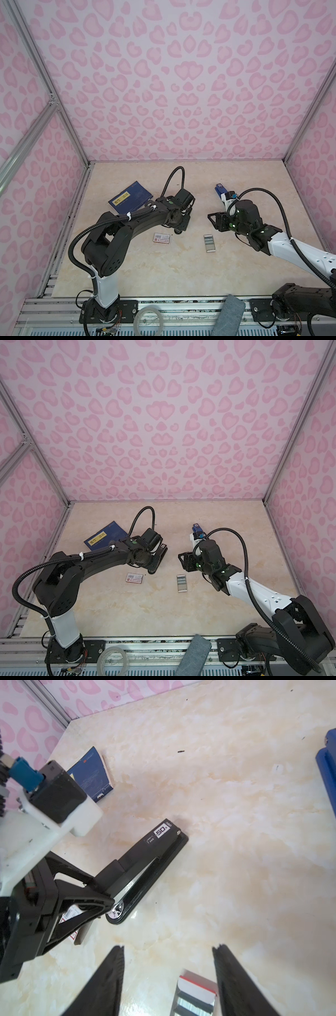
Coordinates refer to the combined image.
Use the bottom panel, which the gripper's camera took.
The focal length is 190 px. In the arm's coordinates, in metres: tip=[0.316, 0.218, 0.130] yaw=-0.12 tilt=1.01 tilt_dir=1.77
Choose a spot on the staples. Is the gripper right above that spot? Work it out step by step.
Staples: at (194, 1003)
Spot straight below the gripper: (219, 952)
Error right in the picture ≈ -0.028 m
Error up in the picture ≈ -0.041 m
Picture right, in the arm's axes = (cos(yaw), sin(yaw)) = (cos(-0.12), sin(-0.12)) = (0.993, -0.120)
Picture up, in the arm's axes = (-sin(yaw), cos(yaw)) = (0.120, 0.993)
Move = error right * picture right + error up * picture up = -0.028 * (0.993, -0.120) + (-0.041) * (0.120, 0.993) = (-0.033, -0.037) m
New position = tip + move = (0.316, 0.218) + (-0.033, -0.037) = (0.283, 0.181) m
Length of the move = sqrt((-0.033)^2 + (-0.037)^2) = 0.050 m
Lined up (within 0.02 m)? 0.050 >= 0.02, so no
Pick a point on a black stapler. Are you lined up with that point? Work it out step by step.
Black stapler: at (150, 851)
Spot straight below the gripper: (219, 952)
Error right in the picture ≈ -0.061 m
Error up in the picture ≈ 0.101 m
Picture right, in the arm's axes = (cos(yaw), sin(yaw)) = (cos(-0.12), sin(-0.12)) = (0.993, -0.120)
Picture up, in the arm's axes = (-sin(yaw), cos(yaw)) = (0.120, 0.993)
Move = error right * picture right + error up * picture up = -0.061 * (0.993, -0.120) + 0.101 * (0.120, 0.993) = (-0.048, 0.108) m
New position = tip + move = (0.316, 0.218) + (-0.048, 0.108) = (0.268, 0.326) m
Length of the move = sqrt((-0.048)^2 + 0.108^2) = 0.118 m
Lined up (within 0.02 m)? 0.118 >= 0.02, so no
